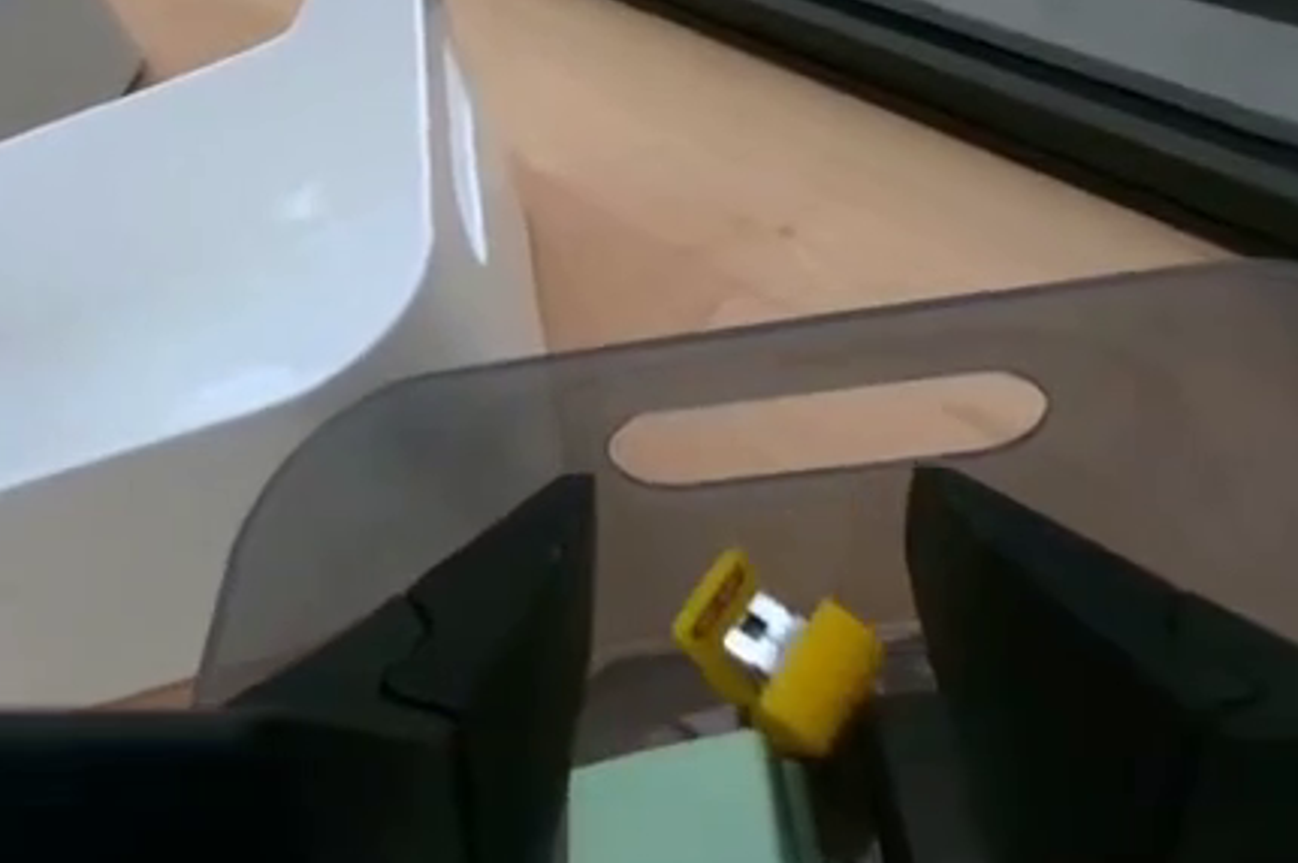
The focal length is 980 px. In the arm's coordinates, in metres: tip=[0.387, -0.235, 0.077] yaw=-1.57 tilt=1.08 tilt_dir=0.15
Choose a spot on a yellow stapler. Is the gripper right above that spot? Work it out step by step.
Yellow stapler: at (777, 647)
Where the gripper would land: (802, 633)
Error right in the image ~ -0.004 m
Error up in the image ~ -0.002 m
Image right, in the arm's axes = (cos(yaw), sin(yaw)) = (cos(-1.57), sin(-1.57)) = (0.001, -1.000)
Image up, in the arm's axes = (-sin(yaw), cos(yaw)) = (1.000, 0.001)
Move = error right * image right + error up * image up = -0.004 * (0.001, -1.000) + (-0.002) * (1.000, 0.001) = (-0.002, 0.004) m
New position = tip + move = (0.387, -0.235) + (-0.002, 0.004) = (0.385, -0.231) m
Distance to move = sqrt((-0.002)**2 + 0.004**2) = 0.004 m
Lined up (within 0.02 m)? 0.004 < 0.02, so yes
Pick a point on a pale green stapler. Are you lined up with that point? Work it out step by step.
Pale green stapler: at (668, 804)
Where the gripper would land: (802, 633)
Error right in the image ~ -0.020 m
Error up in the image ~ -0.021 m
Image right, in the arm's axes = (cos(yaw), sin(yaw)) = (cos(-1.57), sin(-1.57)) = (0.001, -1.000)
Image up, in the arm's axes = (-sin(yaw), cos(yaw)) = (1.000, 0.001)
Move = error right * image right + error up * image up = -0.020 * (0.001, -1.000) + (-0.021) * (1.000, 0.001) = (-0.021, 0.020) m
New position = tip + move = (0.387, -0.235) + (-0.021, 0.020) = (0.366, -0.215) m
Distance to move = sqrt((-0.021)**2 + 0.020**2) = 0.029 m
Lined up (within 0.02 m)? 0.029 >= 0.02, so no
